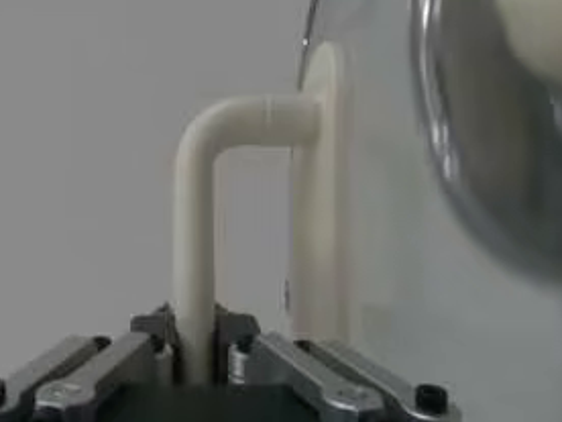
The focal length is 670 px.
From the lens, point column 229, row 270 is about 22 inches away.
Ranking point column 210, row 343 and point column 239, row 29 by depth, the farther comes out as point column 239, row 29.
Seen from the camera, point column 68, row 33 lies at a depth of 21 inches.
Relative to the camera, point column 151, row 162 sits at a depth of 22 inches.
The 3D distance between point column 68, row 33 and point column 239, row 29 comes to 6 inches.
Point column 51, row 231 appears at a camera distance of 21 inches.
